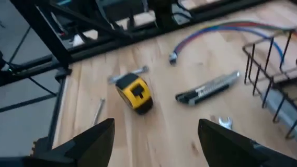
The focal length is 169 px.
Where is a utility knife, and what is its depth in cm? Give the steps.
Position in the image: (208, 89)
Opposite edges: (180, 102), (239, 77)
Size in the image = √((239 - 180)² + (102 - 77)²) = 64 px
Physical size ≈ 14.5 cm
Distance from the camera = focal length × physical size / size in the image = 169 × 14.5 / 64 = 38.3 cm
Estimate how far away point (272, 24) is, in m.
0.457
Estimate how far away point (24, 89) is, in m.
2.104
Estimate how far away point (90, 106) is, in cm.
44.4
